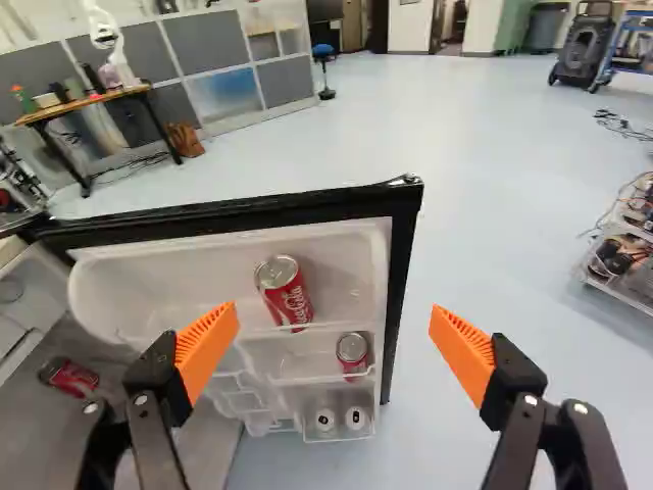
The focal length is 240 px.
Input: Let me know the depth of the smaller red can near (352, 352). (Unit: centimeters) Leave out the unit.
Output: 42.9
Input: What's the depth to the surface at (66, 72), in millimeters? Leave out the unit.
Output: 2022
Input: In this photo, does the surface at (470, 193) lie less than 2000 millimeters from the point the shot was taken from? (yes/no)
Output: yes
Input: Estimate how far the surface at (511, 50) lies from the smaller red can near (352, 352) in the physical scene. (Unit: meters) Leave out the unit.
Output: 7.531
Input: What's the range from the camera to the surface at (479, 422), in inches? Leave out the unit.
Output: 29.5
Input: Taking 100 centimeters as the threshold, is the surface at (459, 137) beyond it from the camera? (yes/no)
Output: yes
